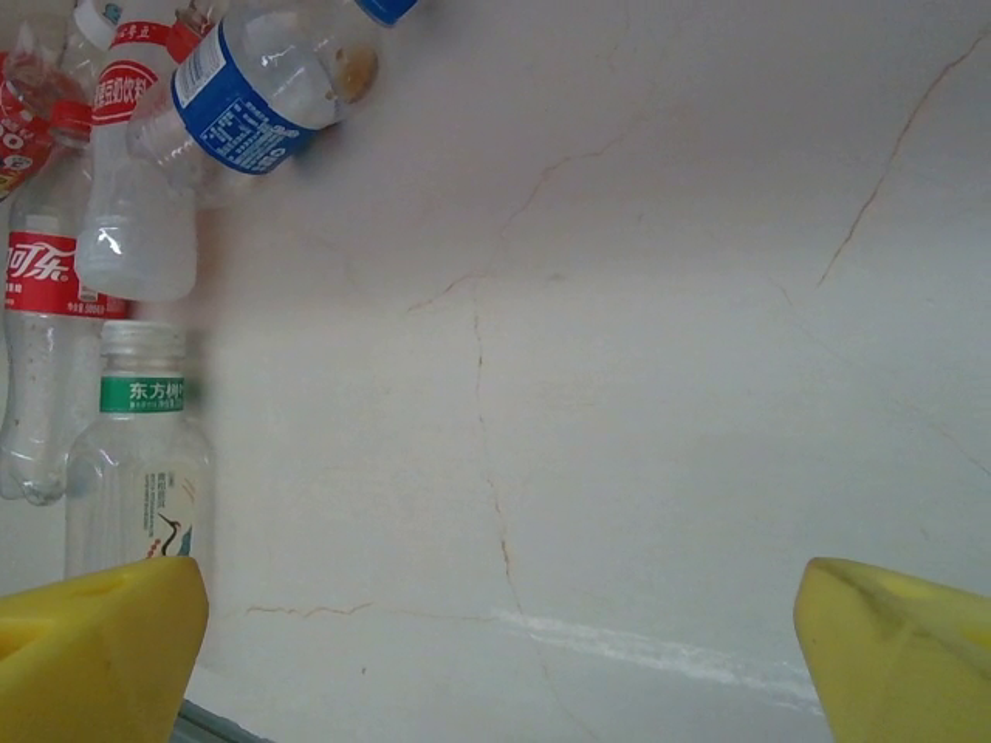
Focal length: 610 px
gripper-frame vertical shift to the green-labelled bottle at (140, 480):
Down by 4.5 in
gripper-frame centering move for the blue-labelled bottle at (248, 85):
Left by 4.0 in and up by 2.6 in
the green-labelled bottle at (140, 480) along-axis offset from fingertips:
7.0 in
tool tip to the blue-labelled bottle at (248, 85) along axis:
7.8 in
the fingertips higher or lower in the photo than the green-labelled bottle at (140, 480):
Lower
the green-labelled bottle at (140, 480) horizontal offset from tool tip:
Left by 7.1 in
